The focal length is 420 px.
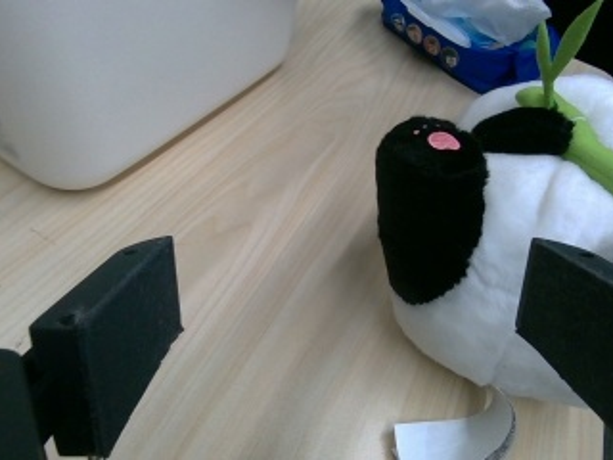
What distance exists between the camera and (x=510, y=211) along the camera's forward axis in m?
0.18

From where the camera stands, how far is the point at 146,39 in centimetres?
22.8

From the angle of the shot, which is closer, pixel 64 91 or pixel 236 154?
pixel 64 91

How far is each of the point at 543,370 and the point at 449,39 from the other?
332 millimetres

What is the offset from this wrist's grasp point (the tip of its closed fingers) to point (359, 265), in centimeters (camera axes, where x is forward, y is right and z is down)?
(15.2, 2.2, 1.5)

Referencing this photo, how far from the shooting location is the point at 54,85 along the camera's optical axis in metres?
0.20

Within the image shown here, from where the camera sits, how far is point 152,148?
28.0 centimetres

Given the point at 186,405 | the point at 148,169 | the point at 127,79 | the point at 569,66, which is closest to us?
the point at 186,405

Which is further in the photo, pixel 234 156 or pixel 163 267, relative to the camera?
pixel 234 156

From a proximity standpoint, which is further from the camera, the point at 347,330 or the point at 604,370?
the point at 347,330

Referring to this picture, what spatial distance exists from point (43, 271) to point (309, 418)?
163 millimetres

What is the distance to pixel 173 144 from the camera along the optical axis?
30.1 centimetres

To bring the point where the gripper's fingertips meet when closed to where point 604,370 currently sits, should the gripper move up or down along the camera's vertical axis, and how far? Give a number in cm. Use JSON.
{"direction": "down", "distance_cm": 1.9}

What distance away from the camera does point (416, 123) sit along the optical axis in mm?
179

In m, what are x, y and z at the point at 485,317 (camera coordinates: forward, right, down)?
(0.179, 0.078, 0.038)

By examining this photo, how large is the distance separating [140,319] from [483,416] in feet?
0.68

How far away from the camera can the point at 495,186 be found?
0.609 feet

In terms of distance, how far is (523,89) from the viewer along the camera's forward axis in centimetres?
22.8

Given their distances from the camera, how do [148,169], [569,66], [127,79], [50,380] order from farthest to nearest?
1. [569,66]
2. [148,169]
3. [127,79]
4. [50,380]

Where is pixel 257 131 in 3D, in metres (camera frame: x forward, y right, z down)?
(0.325, -0.038, -0.077)

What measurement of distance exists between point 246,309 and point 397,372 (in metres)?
0.09

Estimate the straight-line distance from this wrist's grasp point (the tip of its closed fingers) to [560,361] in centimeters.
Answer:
5.4

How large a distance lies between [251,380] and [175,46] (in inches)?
7.72

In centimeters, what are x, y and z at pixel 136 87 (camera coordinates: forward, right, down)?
(24.0, -9.8, -8.2)

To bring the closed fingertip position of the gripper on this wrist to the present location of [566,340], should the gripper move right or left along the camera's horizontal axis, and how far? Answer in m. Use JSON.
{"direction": "right", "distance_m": 0.043}

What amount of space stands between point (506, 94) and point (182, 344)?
9.16 inches

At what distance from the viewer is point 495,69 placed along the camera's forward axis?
0.40m
